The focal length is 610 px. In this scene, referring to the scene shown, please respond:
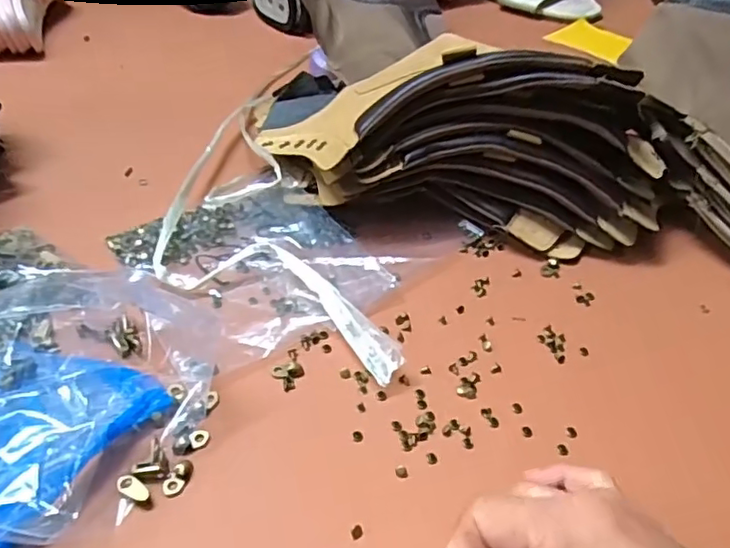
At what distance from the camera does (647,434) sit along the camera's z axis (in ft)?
1.08

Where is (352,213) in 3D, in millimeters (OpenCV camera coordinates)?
(-9, -45, 450)

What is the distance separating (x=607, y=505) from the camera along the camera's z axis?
0.20 m

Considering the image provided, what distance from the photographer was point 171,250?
416mm

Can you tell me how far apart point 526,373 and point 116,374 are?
9.12 inches

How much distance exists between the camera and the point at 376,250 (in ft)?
1.36

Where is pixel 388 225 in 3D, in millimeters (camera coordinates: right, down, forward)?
(17, -36, 446)

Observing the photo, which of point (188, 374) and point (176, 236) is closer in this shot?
point (188, 374)

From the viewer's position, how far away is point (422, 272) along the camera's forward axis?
0.41 m

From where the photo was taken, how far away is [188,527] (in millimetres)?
281

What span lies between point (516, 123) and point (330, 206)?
0.464 ft

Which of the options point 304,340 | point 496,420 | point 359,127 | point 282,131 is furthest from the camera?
point 282,131

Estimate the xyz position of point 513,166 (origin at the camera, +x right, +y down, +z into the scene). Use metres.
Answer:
(0.102, -0.074, 0.417)

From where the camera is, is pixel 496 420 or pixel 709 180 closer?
pixel 496 420

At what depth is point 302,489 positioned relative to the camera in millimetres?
296

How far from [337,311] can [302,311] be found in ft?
0.09

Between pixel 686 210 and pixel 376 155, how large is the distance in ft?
0.74

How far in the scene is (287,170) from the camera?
472 millimetres

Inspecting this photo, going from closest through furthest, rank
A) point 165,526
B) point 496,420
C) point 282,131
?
point 165,526
point 496,420
point 282,131

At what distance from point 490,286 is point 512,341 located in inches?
1.89

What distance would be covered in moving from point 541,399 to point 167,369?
0.21 meters

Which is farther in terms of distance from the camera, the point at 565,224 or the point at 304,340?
the point at 565,224

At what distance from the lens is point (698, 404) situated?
13.53 inches
